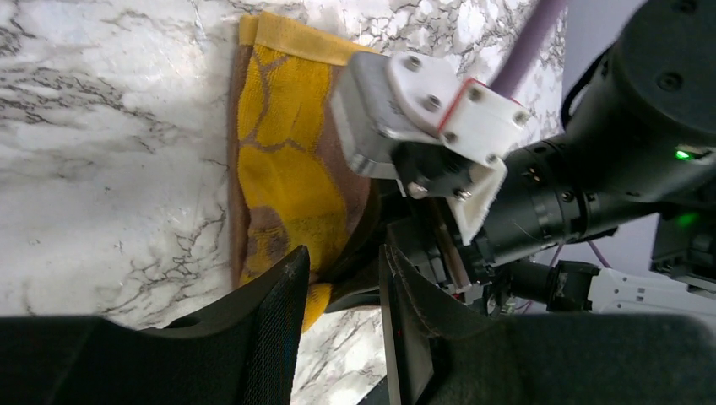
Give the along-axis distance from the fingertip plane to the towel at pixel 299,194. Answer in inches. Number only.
3.0

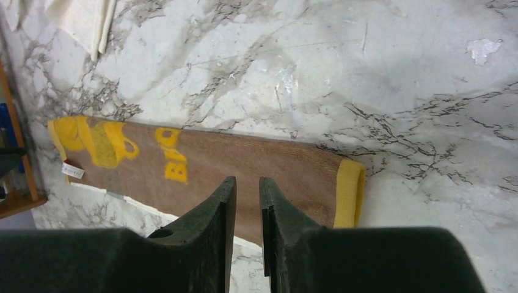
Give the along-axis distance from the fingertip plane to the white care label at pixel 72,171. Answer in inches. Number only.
7.1

